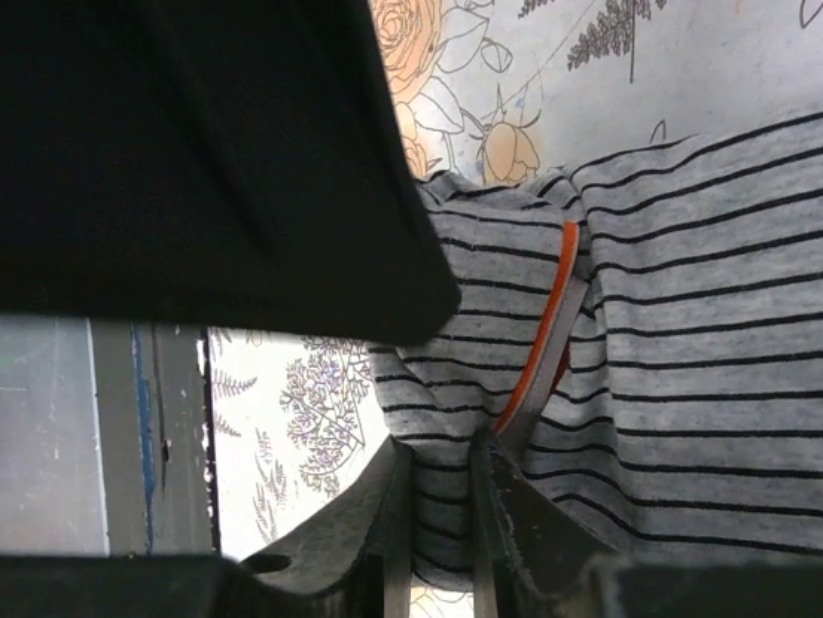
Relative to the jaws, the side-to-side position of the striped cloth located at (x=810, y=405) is 0.061 m right.
